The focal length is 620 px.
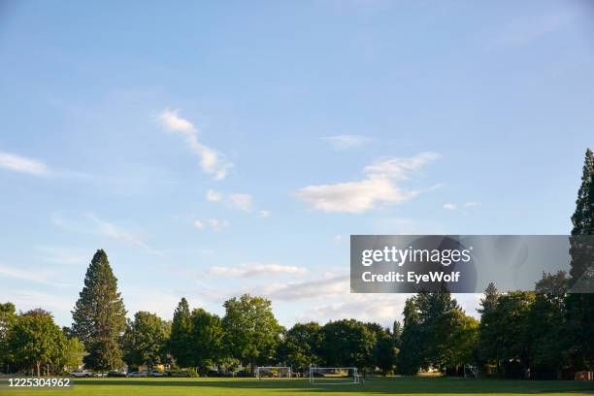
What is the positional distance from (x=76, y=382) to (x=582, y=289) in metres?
48.8

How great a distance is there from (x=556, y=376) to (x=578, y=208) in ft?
74.5

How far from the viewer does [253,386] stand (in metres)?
52.1

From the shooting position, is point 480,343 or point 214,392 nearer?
point 214,392

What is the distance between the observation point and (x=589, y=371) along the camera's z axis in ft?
214

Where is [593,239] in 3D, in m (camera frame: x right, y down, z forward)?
(26.71, 3.72, 55.62)

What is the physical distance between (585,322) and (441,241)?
14.3 metres

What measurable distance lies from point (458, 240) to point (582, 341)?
14.0 metres

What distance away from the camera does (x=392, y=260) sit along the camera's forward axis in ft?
180

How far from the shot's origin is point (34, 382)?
52.0 m

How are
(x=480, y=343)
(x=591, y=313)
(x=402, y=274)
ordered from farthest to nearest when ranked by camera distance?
(x=480, y=343), (x=402, y=274), (x=591, y=313)

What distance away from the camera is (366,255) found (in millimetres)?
55219

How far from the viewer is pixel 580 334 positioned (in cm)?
5475

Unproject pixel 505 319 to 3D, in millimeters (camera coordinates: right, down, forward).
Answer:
(24509, 14340, 72688)

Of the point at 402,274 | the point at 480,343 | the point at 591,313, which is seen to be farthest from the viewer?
the point at 480,343

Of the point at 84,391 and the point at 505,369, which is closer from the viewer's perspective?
the point at 84,391

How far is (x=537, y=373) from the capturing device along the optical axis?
7256 centimetres

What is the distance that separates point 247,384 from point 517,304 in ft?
115

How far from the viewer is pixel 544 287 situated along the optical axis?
67188mm

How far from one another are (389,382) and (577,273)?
70.6 feet

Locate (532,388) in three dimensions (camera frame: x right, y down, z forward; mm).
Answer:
(17118, 13871, 44906)

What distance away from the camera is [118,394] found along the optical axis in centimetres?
3738

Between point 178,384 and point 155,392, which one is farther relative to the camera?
point 178,384
